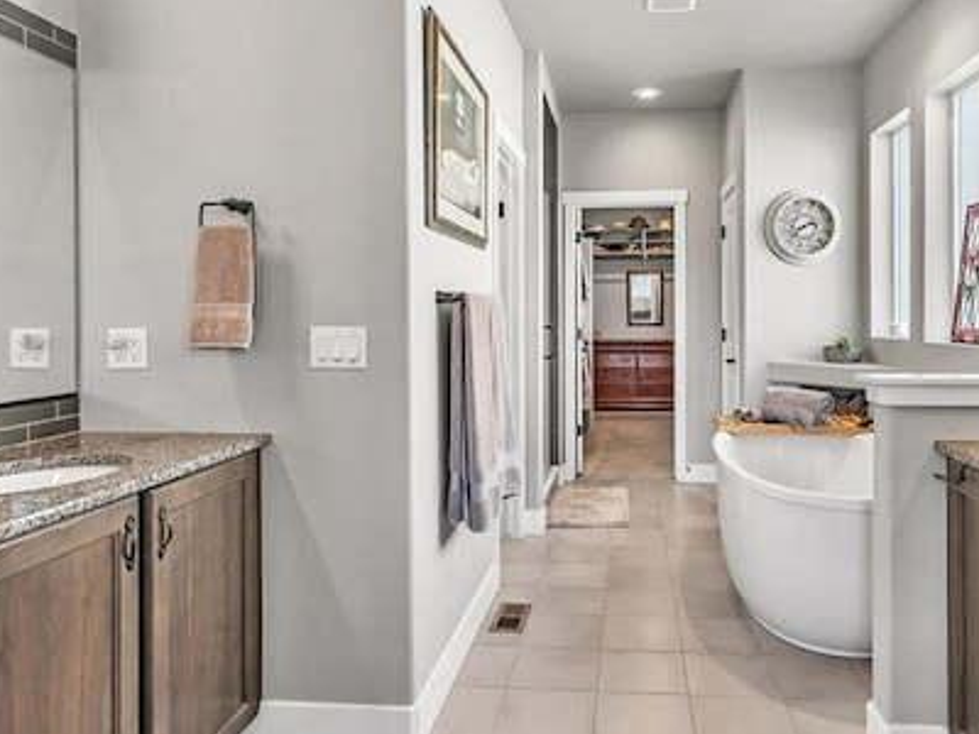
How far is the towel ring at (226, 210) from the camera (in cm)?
208.6
